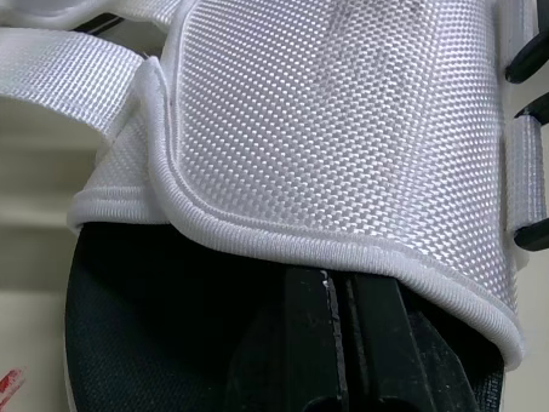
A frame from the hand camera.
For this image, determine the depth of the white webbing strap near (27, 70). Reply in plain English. In camera coordinates, the white webbing strap near (27, 70) has a depth of 123 millimeters.
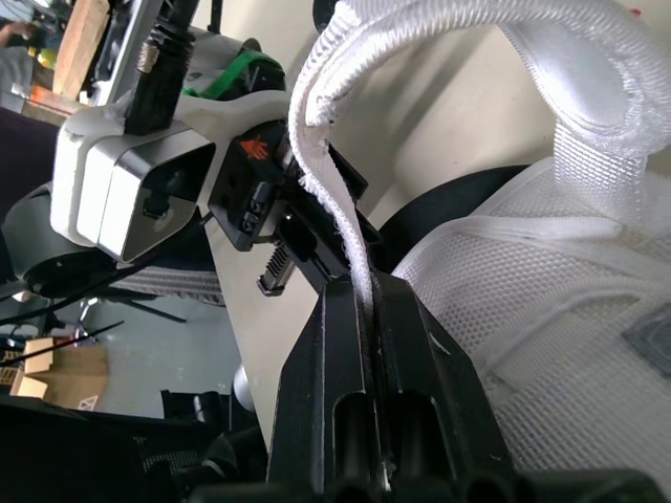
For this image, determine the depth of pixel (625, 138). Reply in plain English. In camera coordinates, pixel (625, 138) has a depth of 83 millimeters.
